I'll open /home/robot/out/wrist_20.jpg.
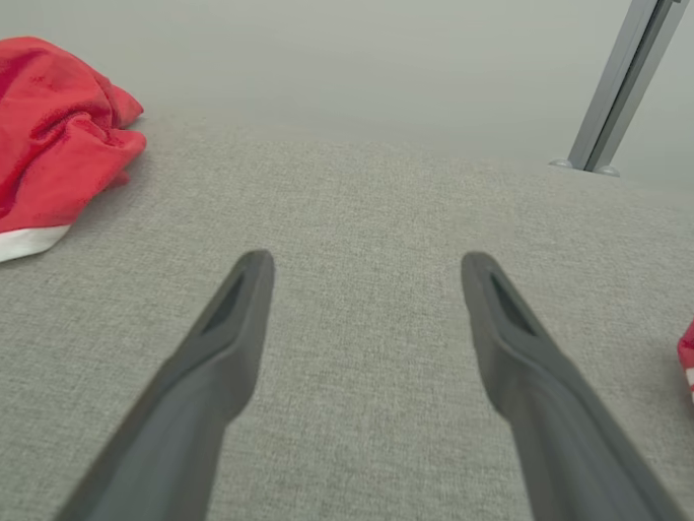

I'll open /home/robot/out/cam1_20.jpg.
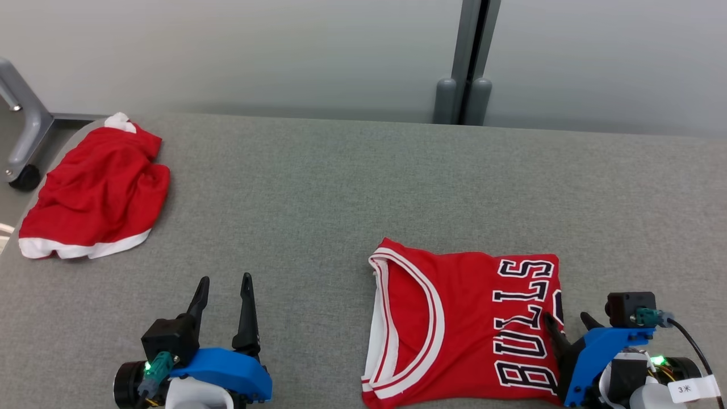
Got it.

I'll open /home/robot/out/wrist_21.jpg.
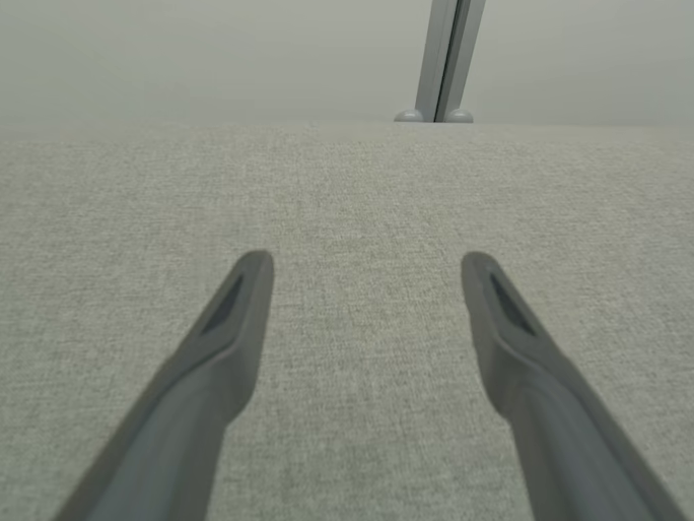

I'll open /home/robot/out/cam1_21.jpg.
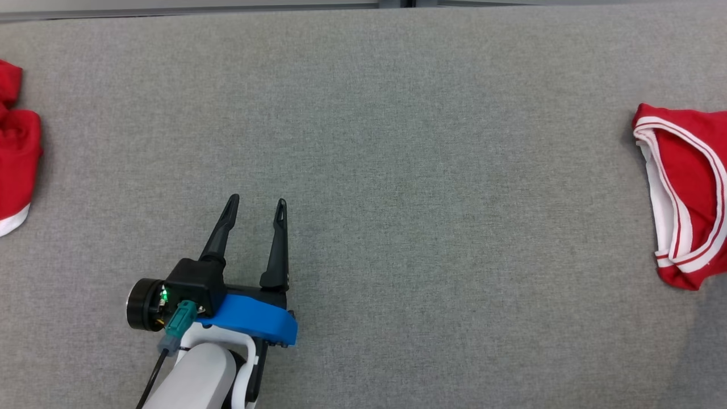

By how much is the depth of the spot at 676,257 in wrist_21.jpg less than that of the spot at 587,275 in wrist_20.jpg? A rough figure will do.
0.06 m

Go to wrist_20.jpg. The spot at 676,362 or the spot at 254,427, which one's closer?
the spot at 254,427

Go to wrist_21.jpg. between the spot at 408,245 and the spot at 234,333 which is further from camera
the spot at 408,245

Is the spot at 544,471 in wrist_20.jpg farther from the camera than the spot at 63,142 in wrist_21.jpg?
no

